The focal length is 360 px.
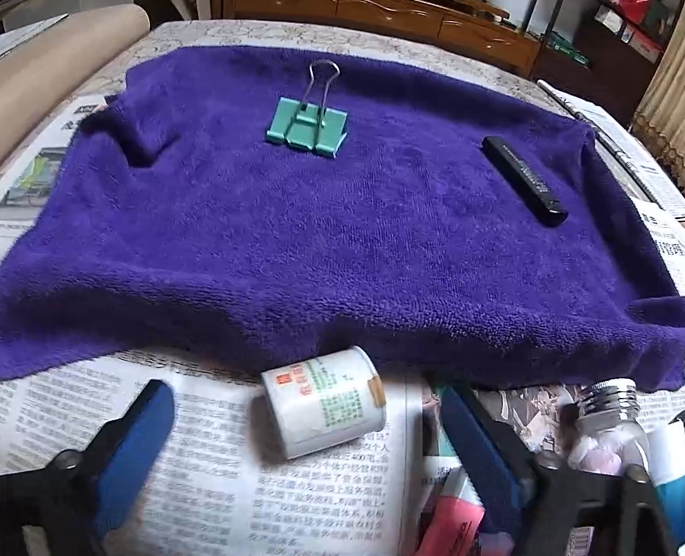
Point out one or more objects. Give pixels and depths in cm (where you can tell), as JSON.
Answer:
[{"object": "green binder clip", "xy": [306, 127], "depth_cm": 19.3}, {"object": "purple towel", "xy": [313, 255], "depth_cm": 15.4}, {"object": "black stick", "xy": [524, 181], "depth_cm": 20.9}, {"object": "clear silver-capped bottle", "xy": [607, 424]}, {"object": "small white bottle", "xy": [322, 406], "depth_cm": 9.4}, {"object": "pink marker", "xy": [448, 542], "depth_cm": 8.9}]

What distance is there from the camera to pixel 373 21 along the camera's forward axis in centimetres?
156.6

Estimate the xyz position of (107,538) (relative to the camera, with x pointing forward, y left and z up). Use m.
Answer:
(0.077, 0.075, -0.086)

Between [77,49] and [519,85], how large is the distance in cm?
51.9

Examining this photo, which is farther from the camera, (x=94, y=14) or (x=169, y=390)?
(x=94, y=14)

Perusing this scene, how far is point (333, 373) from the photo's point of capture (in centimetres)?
10.0

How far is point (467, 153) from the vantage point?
22.9 centimetres

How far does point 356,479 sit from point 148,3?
2210mm

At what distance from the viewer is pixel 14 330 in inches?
3.80

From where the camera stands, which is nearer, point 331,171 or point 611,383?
point 611,383

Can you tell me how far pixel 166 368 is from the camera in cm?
11.7

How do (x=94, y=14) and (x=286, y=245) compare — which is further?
(x=94, y=14)

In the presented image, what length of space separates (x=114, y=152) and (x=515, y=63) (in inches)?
88.78

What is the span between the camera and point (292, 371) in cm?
10.1

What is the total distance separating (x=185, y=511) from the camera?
3.56 inches

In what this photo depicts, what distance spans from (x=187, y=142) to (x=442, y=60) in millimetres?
347

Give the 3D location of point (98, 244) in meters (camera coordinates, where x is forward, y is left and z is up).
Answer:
(0.117, 0.094, 0.014)

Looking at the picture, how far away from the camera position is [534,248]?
0.19 m
